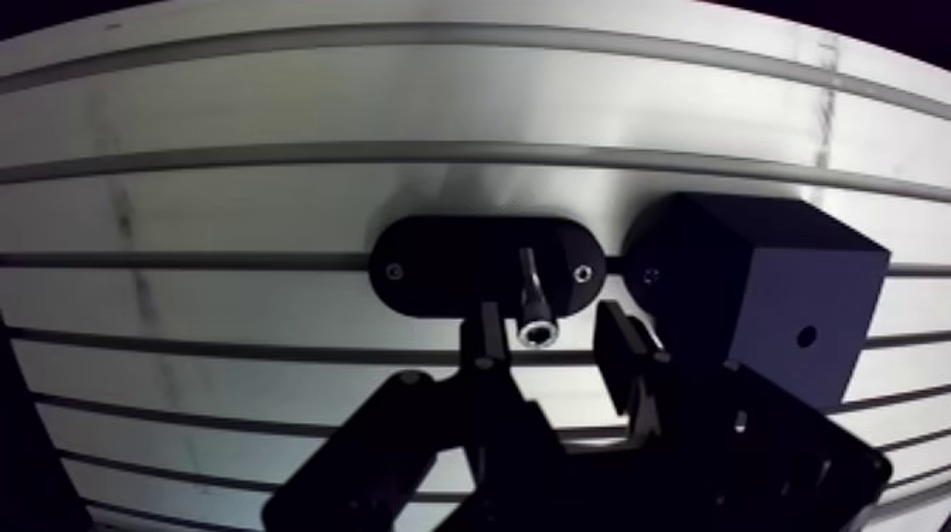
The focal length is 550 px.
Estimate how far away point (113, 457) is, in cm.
29.7
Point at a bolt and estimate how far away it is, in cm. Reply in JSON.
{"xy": [534, 303], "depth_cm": 18.5}
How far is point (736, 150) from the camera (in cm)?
22.1
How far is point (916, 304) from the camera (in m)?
0.26
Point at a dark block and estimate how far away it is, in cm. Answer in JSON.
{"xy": [757, 290], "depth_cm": 17.2}
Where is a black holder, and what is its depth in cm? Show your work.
Position in the image: (430, 269)
Edge pixels: (371, 285), (603, 285)
Apparent span = 603 - 371 = 232 px
Actual span ≈ 10.2 cm
Depth = focal length × actual span / apparent span = 550 × 10.2 / 232 = 24.2 cm
